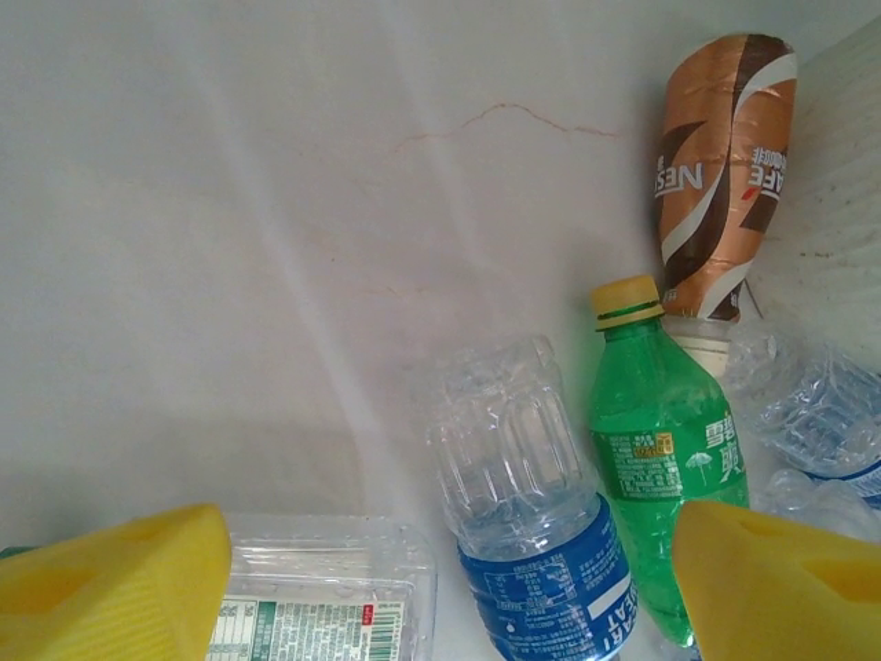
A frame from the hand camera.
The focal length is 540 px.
Trading the positions of the square bottle at (324,594) and the blue-labelled bottle at (530,523), which of them, the blue-labelled bottle at (530,523) or the square bottle at (324,594), moves to the left?
the blue-labelled bottle

If I'm facing the camera, should I look to my right or left of the brown bottle at (716,165) to find the square bottle at (324,594)?
right

If the image were spun a whole turn in its own plane, would the brown bottle at (716,165) lie to the left or right of the blue-labelled bottle at (530,523)?
right

